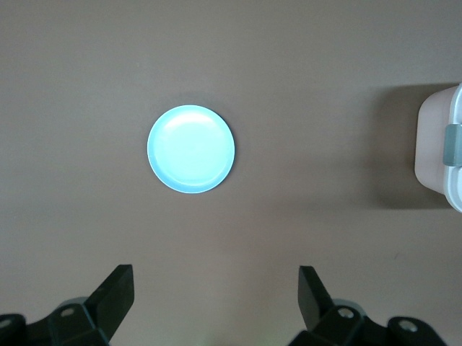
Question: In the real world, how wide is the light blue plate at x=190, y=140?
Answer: Around 184 millimetres across.

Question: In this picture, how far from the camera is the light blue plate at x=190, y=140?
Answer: 597 millimetres from the camera.

